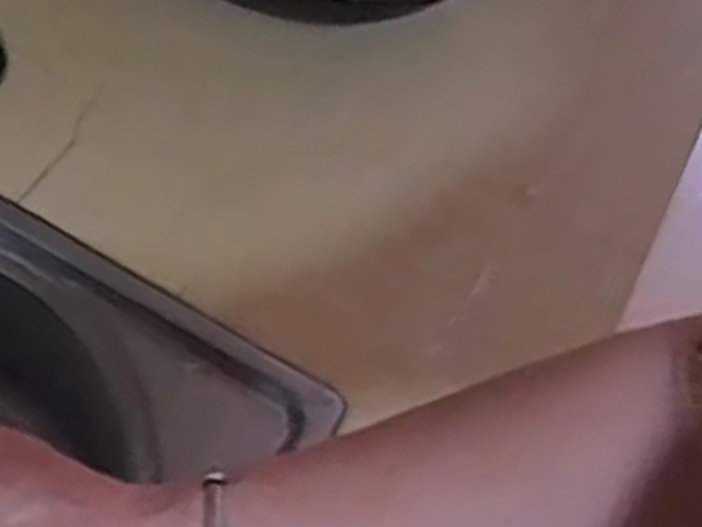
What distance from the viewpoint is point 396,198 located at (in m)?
0.75

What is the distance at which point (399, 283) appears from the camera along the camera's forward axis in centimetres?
70.1

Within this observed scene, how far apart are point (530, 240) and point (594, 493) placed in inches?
14.82

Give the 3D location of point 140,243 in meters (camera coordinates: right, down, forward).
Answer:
(-0.129, -0.012, 0.681)

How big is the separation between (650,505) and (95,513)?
187 mm

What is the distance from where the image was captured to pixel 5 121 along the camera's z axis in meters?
0.71

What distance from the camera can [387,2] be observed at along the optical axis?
0.76m

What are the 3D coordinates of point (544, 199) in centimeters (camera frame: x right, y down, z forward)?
(12.4, -4.4, 76.8)

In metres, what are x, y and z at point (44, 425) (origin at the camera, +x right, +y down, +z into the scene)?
(-0.213, 0.114, 0.774)

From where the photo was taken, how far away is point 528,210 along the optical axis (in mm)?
763

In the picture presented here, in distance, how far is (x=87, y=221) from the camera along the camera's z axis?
0.68 meters

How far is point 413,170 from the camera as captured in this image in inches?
29.67

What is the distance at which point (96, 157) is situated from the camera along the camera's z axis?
731mm

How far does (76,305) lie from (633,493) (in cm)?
37.1

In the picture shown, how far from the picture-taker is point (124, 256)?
2.200 feet
